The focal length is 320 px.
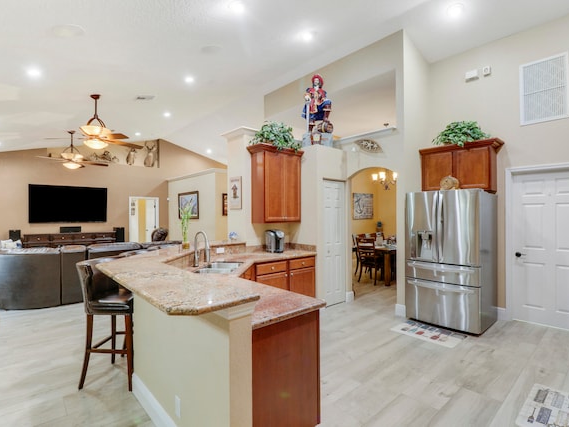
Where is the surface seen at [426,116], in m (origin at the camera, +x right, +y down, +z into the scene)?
(2.30, -1.57, 5.05)

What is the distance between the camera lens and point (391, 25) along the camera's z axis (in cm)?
448

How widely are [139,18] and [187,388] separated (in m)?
3.44

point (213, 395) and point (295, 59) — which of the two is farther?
point (295, 59)

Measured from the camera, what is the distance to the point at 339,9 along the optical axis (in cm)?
393

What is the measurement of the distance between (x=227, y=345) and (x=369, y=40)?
502 cm

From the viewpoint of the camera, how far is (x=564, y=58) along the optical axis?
12.8ft

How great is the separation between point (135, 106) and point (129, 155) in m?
5.01

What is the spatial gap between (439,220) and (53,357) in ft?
15.3

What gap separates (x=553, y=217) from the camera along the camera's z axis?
4.04m

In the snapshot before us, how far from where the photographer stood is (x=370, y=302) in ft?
17.2

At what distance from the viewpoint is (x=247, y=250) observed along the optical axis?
184 inches

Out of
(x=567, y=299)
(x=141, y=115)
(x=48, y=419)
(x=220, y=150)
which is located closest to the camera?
(x=48, y=419)

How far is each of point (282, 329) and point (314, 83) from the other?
4427mm

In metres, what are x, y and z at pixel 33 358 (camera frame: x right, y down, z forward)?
(-2.58, 1.49, 3.35)

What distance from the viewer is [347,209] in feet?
17.6

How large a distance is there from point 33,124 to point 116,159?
169 inches

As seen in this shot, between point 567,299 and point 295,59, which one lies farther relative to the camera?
point 295,59

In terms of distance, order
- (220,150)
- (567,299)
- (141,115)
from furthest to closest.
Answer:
(220,150) → (141,115) → (567,299)

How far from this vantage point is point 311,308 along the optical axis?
185cm

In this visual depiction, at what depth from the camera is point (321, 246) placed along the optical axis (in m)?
4.94

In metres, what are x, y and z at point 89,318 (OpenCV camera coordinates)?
(-1.65, 0.89, 2.75)

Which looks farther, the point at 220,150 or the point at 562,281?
the point at 220,150
